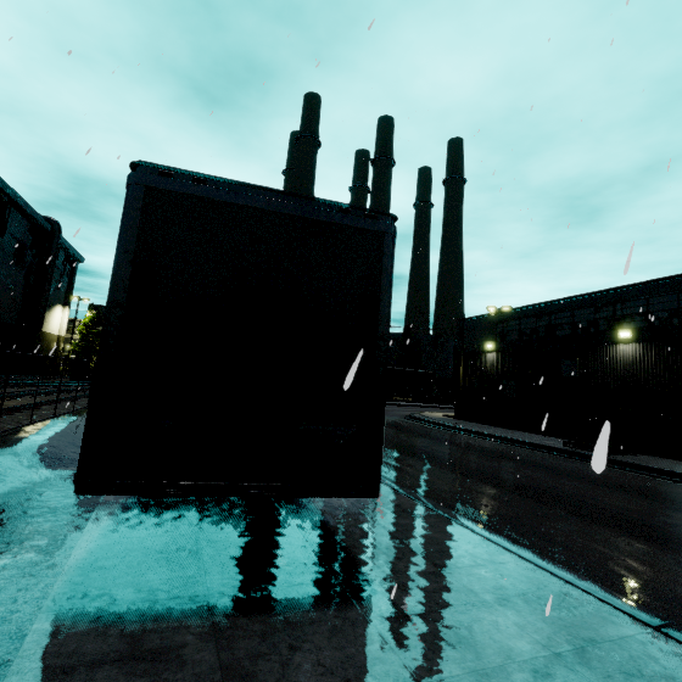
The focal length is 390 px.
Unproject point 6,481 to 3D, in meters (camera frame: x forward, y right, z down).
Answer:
(7.24, -6.31, 2.63)

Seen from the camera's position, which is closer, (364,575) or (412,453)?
(364,575)

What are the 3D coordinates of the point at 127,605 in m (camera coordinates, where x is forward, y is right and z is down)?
(3.22, -1.75, 2.14)

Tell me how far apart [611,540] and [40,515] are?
9255 millimetres

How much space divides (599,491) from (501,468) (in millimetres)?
2694

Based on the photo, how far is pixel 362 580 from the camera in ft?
13.3

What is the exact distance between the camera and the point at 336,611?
346 centimetres

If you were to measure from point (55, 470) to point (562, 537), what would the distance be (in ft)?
32.6

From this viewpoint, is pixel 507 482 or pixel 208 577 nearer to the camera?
pixel 208 577

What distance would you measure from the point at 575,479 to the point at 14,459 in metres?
14.5

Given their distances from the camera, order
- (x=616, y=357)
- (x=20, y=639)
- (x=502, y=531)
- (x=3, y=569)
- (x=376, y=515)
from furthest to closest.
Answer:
(x=616, y=357) > (x=502, y=531) > (x=376, y=515) > (x=3, y=569) > (x=20, y=639)

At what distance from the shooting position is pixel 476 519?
24.0 ft

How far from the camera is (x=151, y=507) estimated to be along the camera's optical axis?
18.0 feet

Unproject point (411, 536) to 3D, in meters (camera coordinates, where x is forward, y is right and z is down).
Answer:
(5.39, 0.92, 2.59)

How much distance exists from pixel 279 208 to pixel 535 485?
10.4m

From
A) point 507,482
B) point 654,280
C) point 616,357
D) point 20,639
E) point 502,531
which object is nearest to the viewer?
point 20,639

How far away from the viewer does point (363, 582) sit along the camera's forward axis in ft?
13.2

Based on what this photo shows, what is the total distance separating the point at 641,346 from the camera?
743 inches

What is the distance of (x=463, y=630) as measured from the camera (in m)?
3.41

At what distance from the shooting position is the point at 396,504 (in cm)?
677

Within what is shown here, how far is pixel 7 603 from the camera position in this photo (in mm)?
3825

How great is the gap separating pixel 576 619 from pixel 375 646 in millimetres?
2022

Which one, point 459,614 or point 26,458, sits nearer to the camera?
point 459,614
